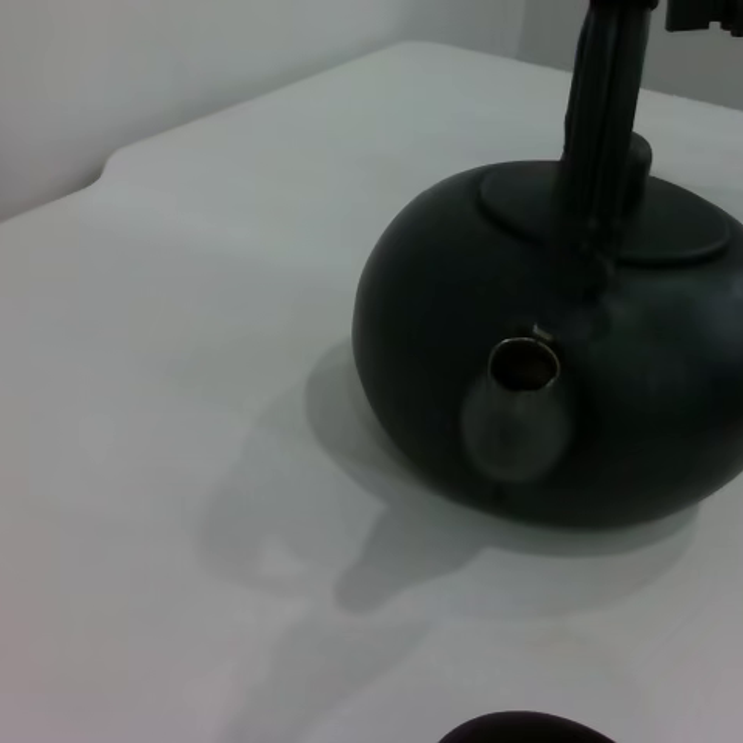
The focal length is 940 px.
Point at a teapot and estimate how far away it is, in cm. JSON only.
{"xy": [606, 373], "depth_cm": 24.0}
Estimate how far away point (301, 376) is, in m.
0.349
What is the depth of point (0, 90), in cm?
44.0
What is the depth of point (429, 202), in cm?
29.0
